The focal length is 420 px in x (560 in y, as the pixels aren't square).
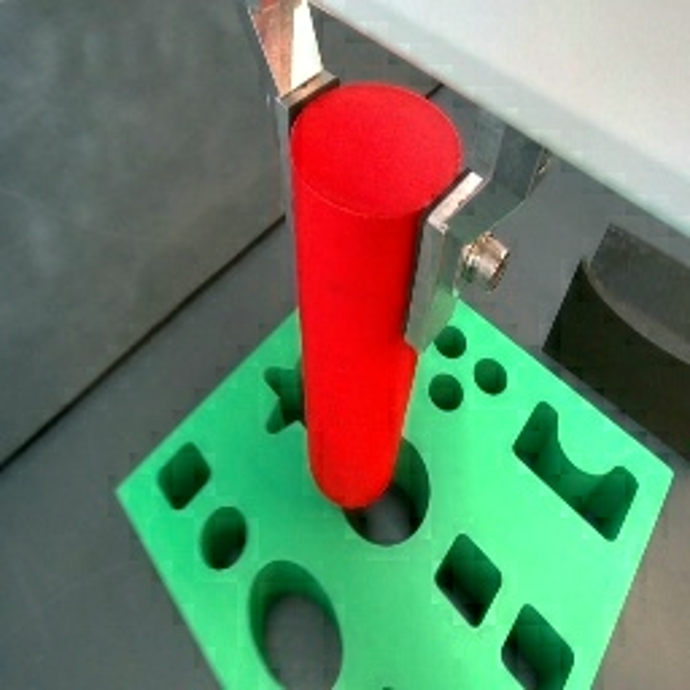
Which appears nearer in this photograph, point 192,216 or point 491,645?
point 491,645

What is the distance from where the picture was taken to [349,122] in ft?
0.41

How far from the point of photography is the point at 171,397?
329 millimetres

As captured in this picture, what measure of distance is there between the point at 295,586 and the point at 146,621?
9.3 centimetres

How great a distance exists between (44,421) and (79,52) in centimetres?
20.5

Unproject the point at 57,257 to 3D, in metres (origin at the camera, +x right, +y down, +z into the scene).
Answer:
(-0.205, -0.050, 0.308)

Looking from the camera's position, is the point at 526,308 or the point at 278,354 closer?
the point at 278,354

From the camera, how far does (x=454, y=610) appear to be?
0.20 m

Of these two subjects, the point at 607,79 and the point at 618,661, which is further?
the point at 618,661

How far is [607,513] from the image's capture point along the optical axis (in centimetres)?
25.3

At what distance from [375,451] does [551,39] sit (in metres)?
0.14

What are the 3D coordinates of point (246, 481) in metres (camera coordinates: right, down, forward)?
(-0.052, 0.057, 0.241)

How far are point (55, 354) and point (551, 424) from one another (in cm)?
34.9

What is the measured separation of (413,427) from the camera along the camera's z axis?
25.4cm

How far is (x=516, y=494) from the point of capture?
0.760 ft

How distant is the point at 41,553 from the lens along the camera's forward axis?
0.27m

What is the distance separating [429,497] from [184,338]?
0.749 feet

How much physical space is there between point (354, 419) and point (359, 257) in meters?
0.06

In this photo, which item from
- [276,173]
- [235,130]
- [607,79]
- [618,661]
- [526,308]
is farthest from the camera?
[276,173]

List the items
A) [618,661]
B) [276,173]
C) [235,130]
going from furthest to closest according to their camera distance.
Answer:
[276,173] > [235,130] > [618,661]

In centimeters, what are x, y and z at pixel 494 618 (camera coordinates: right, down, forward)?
(7.6, 9.8, 20.3)

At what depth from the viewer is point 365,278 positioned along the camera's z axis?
0.392 feet

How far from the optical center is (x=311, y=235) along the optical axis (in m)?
0.12
